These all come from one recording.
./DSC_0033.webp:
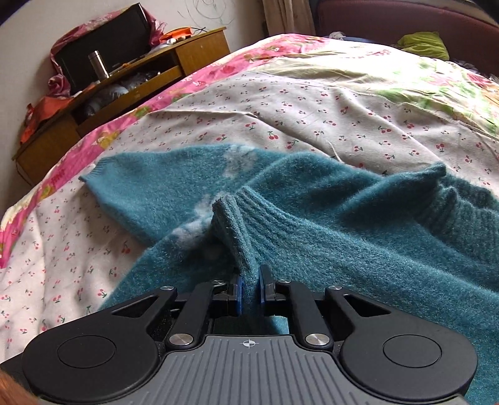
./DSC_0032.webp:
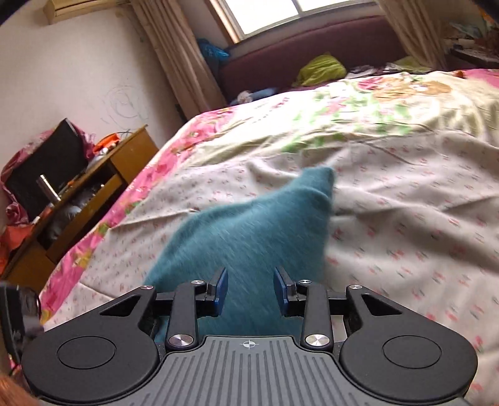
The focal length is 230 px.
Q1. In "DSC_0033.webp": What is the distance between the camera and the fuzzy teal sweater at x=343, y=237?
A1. 15.9 centimetres

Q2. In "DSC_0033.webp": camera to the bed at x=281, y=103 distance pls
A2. 32.8 centimetres

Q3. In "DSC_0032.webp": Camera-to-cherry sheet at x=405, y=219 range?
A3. 23.1 centimetres

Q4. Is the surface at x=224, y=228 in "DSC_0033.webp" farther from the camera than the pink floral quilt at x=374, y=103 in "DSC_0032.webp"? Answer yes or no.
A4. no

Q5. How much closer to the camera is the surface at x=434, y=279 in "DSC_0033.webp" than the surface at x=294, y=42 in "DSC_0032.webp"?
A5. 135.8 centimetres

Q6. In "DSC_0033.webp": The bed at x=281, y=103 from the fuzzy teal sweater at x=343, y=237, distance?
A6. 25.5 centimetres

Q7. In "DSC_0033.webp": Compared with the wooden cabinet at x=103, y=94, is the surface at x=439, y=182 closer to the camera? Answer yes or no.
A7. yes

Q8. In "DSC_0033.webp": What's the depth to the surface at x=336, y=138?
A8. 26.8 centimetres

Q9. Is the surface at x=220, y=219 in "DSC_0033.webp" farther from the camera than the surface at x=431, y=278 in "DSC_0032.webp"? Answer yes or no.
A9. no

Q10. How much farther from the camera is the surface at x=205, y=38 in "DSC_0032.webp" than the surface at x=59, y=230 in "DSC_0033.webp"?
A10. 145.7 centimetres

